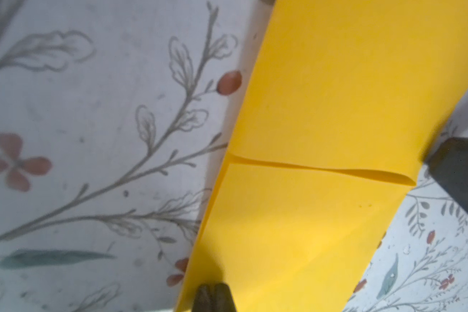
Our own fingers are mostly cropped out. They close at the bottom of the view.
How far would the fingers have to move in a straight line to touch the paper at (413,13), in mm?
116 mm
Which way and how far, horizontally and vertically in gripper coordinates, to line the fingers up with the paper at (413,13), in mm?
right 65 mm and up 92 mm
